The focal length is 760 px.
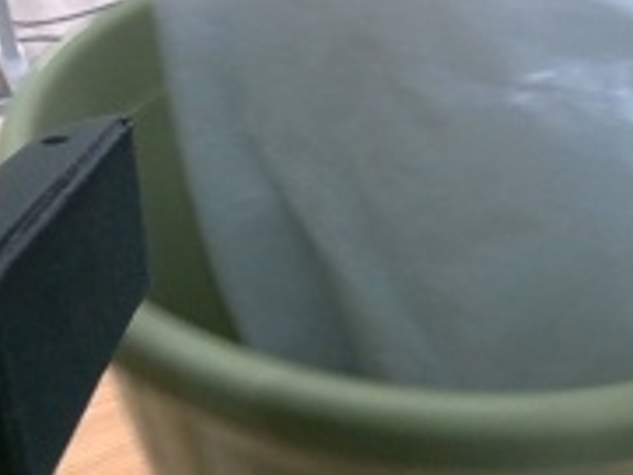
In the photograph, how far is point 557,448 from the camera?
0.394 feet

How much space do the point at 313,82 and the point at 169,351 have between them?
76 millimetres

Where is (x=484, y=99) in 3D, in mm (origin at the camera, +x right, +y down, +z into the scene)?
(35, -29, 153)

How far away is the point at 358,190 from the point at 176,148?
10.0 cm

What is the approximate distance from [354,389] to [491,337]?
5.6 centimetres

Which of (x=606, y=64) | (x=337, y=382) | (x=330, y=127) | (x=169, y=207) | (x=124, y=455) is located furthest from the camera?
(x=124, y=455)

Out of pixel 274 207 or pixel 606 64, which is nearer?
pixel 606 64

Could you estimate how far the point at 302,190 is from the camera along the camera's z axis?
7.25 inches

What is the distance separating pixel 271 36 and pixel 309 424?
95 millimetres

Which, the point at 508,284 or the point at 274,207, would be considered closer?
the point at 508,284

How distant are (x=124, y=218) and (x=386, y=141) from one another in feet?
0.253

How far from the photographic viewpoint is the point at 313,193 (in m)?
0.182

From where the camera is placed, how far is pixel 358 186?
175 millimetres

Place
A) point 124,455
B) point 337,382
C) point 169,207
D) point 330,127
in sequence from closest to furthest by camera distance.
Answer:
point 337,382 < point 330,127 < point 169,207 < point 124,455

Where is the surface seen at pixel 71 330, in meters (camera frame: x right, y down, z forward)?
(-0.028, 0.010, 0.090)

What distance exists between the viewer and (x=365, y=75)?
16.6cm

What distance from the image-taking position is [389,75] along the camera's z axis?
16.2 cm

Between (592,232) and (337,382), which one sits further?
(592,232)

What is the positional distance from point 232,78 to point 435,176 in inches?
2.32

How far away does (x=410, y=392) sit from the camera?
0.123 meters

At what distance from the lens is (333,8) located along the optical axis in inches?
6.49

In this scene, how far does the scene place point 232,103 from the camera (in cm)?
19.0

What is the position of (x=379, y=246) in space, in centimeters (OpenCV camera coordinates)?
(1.5, 0.2, 17.6)
